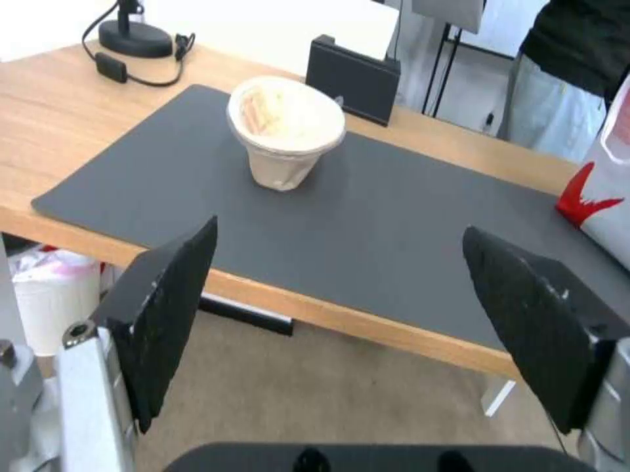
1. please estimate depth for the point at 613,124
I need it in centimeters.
43.4
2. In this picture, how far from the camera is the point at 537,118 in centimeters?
119.2
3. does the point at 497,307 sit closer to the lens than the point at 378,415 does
yes
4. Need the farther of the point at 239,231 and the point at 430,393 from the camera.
point at 430,393
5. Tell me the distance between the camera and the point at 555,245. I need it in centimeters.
49.2
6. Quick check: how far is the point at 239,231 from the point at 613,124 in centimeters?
51.5
